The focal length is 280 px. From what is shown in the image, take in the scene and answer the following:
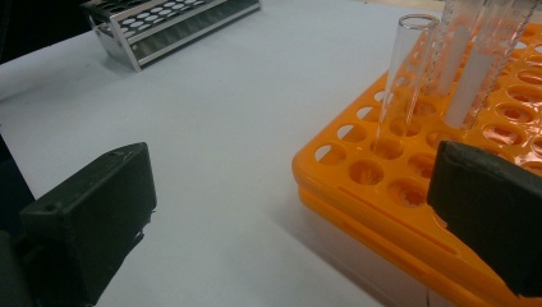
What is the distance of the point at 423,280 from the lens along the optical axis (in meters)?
0.136

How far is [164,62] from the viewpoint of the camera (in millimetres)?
385

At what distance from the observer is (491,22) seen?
0.127 m

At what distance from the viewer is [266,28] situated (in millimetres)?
419

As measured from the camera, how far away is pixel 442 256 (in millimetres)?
114

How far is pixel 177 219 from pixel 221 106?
13.4 centimetres

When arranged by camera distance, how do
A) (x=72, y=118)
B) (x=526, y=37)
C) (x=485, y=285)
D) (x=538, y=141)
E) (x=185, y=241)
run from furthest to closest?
(x=72, y=118), (x=526, y=37), (x=185, y=241), (x=538, y=141), (x=485, y=285)

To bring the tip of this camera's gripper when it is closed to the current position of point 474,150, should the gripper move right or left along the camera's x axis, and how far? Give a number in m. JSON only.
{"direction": "right", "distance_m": 0.045}

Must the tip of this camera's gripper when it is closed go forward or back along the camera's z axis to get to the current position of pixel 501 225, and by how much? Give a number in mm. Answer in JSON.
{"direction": "back", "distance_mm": 48}

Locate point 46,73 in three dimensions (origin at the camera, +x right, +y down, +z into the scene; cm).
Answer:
(-33.2, -11.8, 40.9)

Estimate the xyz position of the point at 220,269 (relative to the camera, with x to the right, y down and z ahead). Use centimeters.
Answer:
(-3.1, 7.1, 17.1)

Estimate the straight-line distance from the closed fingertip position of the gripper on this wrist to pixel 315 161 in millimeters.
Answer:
47

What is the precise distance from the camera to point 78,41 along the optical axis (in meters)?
0.482

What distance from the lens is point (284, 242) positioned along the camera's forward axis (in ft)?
0.582

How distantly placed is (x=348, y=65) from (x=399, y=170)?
0.672 feet

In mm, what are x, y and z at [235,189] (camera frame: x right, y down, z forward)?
(-26, 28, 213)

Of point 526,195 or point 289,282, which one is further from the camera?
point 289,282

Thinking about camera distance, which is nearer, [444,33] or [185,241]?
[444,33]

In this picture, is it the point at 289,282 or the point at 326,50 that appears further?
the point at 326,50

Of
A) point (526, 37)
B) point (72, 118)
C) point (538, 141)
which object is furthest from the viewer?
point (72, 118)

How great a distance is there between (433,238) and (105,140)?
11.40 inches

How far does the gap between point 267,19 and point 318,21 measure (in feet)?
0.272

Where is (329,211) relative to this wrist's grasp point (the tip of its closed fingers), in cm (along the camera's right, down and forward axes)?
(2.5, 2.7, 4.9)

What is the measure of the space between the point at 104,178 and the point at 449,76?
189 millimetres

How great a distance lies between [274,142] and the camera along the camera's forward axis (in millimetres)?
243

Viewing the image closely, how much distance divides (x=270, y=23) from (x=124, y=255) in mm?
426

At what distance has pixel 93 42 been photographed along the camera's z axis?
1.543 feet
